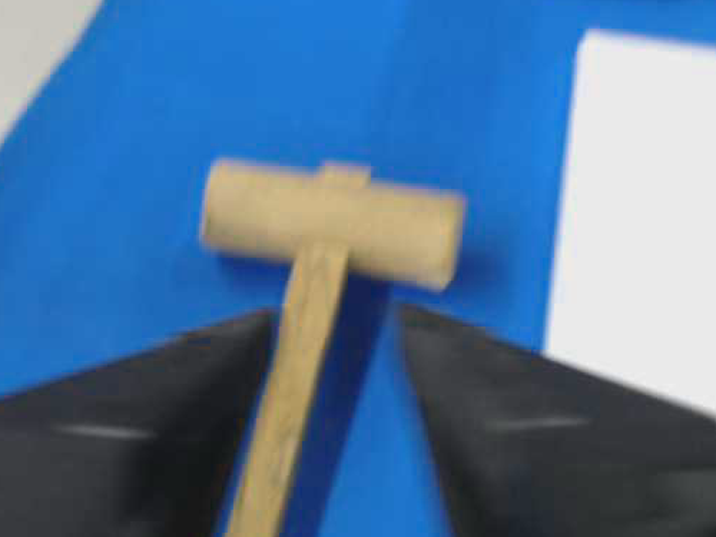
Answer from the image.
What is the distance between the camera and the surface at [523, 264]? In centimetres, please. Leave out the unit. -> 40.0
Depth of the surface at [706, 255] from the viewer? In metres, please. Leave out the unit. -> 0.402
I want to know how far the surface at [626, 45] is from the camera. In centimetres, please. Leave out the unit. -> 49.3
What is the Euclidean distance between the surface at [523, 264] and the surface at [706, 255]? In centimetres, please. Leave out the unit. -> 7.9
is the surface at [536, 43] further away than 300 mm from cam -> yes
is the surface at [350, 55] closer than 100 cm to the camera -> yes
